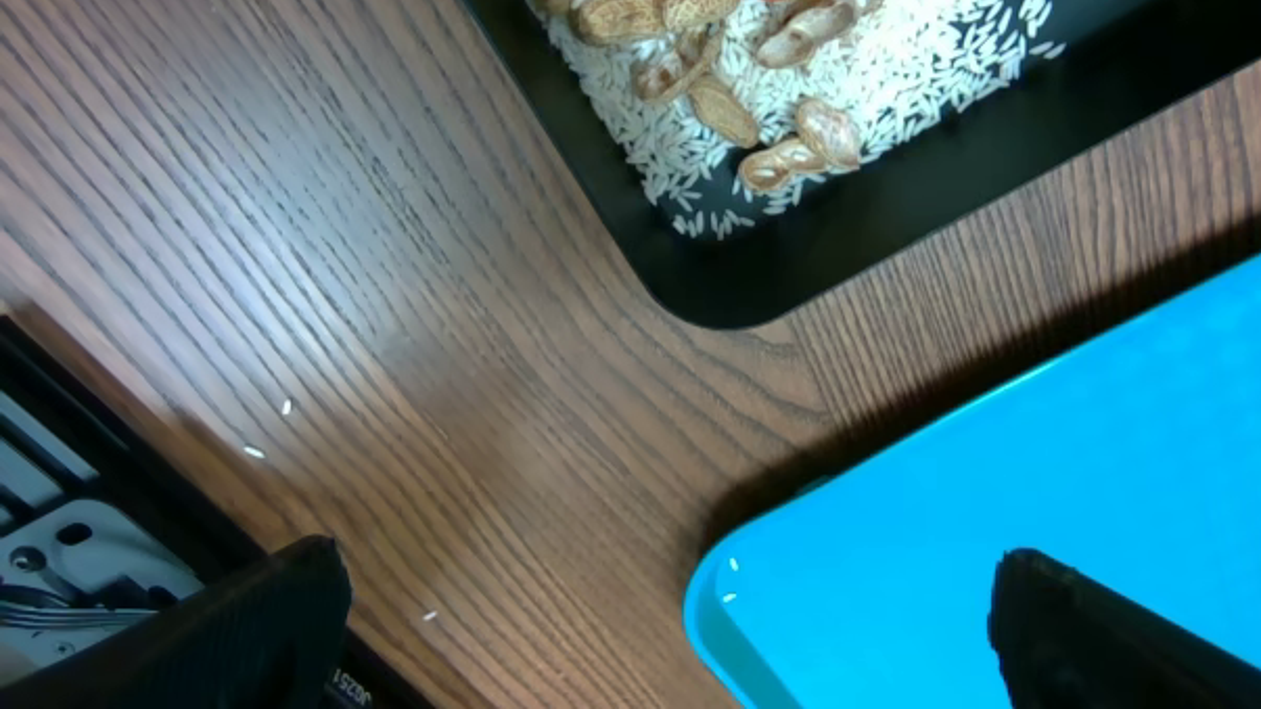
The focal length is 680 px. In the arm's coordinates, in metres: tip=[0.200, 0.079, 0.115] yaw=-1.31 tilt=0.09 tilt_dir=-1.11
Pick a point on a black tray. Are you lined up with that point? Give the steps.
Black tray: pixel (691, 289)
Where the gripper would land: (634, 274)
Error right in the image ≈ 0.015 m
Error up in the image ≈ 0.003 m
Image right, in the arm's axes = (cos(yaw), sin(yaw)) = (cos(-1.31), sin(-1.31)) = (0.258, -0.966)
Image up, in the arm's axes = (-sin(yaw), cos(yaw)) = (0.966, 0.258)
Move = error right × image right + error up × image up = 0.015 × (0.258, -0.966) + 0.003 × (0.966, 0.258) = (0.007, -0.014) m
New position = tip + move = (0.200, 0.079) + (0.007, -0.014) = (0.207, 0.065) m
Length of the move = √(0.007² + (-0.014)²) = 0.016 m
Lined up (within 0.02 m)? 0.016 < 0.02, so yes
